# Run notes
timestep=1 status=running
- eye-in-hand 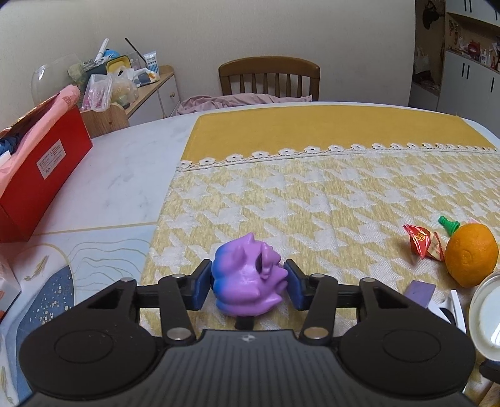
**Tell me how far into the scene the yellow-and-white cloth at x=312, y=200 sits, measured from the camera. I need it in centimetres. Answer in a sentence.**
Measured from the camera, the yellow-and-white cloth at x=312, y=200 is 23 centimeters away.

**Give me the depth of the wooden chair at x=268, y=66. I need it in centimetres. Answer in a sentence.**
The range from the camera to the wooden chair at x=268, y=66 is 86 centimeters.

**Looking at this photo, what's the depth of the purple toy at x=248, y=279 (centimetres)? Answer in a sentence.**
The purple toy at x=248, y=279 lies at roughly 12 centimeters from the camera.

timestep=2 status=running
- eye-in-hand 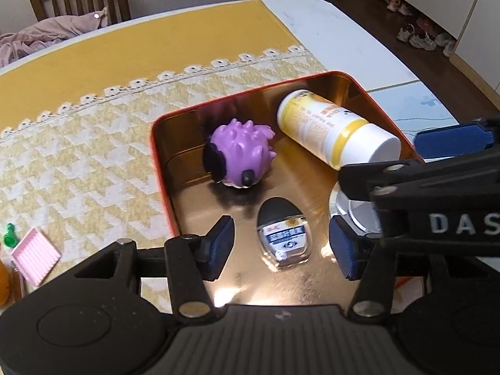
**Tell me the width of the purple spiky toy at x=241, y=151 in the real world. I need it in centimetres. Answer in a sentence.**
A gripper closing on the purple spiky toy at x=241, y=151 needs an opening of about 5 centimeters.

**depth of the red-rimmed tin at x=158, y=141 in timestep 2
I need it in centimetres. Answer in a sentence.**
The image puts the red-rimmed tin at x=158, y=141 in timestep 2 at a depth of 22 centimeters.

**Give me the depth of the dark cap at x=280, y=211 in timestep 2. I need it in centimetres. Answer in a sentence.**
The estimated depth of the dark cap at x=280, y=211 in timestep 2 from the camera is 22 centimeters.

